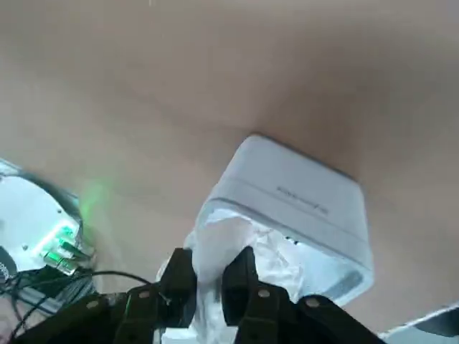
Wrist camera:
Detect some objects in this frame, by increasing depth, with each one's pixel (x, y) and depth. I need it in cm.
white electronic device: [267, 183]; 24.3 cm
white electronic device: [36, 232]; 47.8 cm

